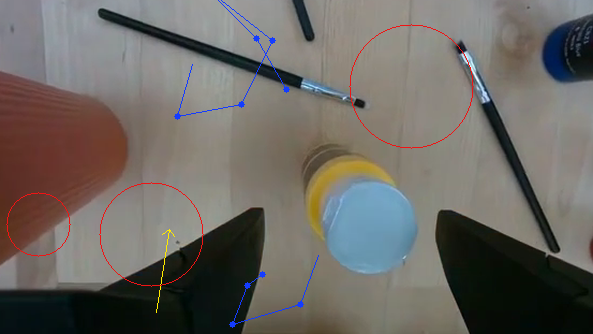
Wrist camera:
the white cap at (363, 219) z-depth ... 3.8 inches
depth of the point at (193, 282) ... 2.5 inches
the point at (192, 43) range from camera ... 7.0 inches
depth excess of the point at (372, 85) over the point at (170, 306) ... 5.3 inches
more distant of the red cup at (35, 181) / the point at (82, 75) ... the point at (82, 75)
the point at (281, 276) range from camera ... 8.0 inches
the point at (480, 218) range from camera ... 7.9 inches
